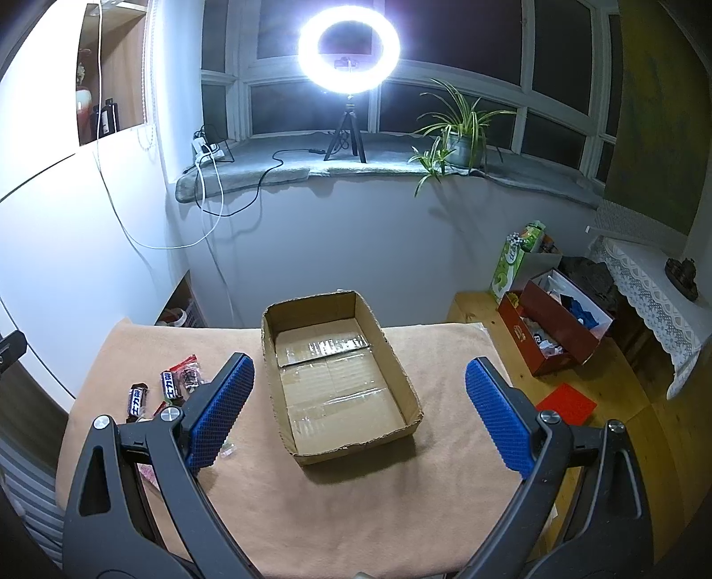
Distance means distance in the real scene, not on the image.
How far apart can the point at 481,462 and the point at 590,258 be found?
1064mm

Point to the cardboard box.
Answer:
(285, 401)

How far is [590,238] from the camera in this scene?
0.839 meters

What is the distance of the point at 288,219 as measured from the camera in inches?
30.19

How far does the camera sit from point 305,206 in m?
0.748

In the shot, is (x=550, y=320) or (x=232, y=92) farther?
(x=232, y=92)

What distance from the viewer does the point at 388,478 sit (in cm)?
27.7

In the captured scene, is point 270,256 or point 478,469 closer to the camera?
point 478,469

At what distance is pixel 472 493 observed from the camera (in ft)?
0.814

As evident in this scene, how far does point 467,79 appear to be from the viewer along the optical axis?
1.089m

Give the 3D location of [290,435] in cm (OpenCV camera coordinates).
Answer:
(-8.6, 19.6, 30.1)

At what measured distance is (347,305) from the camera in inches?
19.07

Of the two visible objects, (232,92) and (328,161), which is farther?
(232,92)

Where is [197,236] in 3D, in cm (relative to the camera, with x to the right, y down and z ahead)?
(-51.9, -14.6, 77.0)

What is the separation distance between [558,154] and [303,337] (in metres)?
1.950

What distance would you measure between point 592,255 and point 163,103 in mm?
1669

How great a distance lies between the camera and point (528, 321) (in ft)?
2.397

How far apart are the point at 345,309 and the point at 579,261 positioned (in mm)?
957
